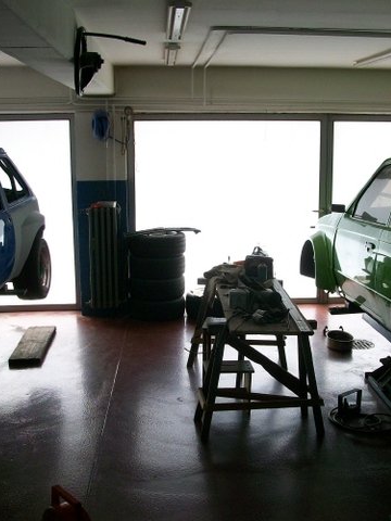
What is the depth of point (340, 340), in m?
5.62
